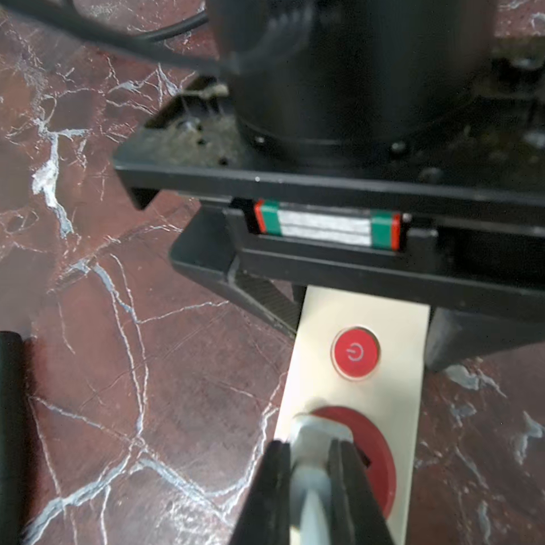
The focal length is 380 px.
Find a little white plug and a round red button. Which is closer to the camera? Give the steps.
Little white plug: at (307, 432), depth ≈ 10.3 cm
Round red button: at (356, 353), depth ≈ 13.3 cm
Comparison: 10.3 < 13.3
Answer: little white plug
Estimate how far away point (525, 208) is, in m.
0.060
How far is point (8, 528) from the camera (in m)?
0.163
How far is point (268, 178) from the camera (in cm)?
7.3
